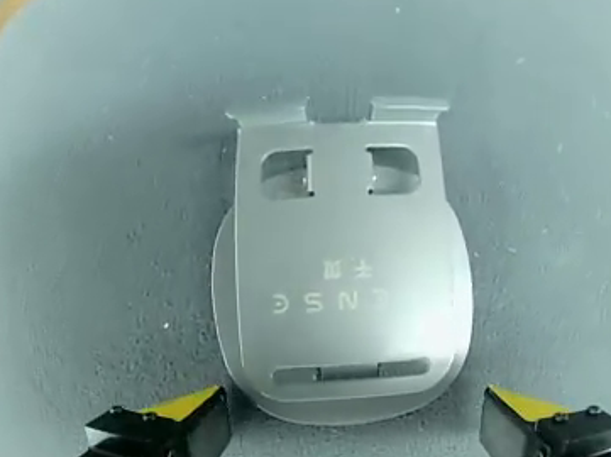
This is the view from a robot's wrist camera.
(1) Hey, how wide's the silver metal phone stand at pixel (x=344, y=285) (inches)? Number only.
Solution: 3.4
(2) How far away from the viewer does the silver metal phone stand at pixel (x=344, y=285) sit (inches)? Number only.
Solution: 3.7
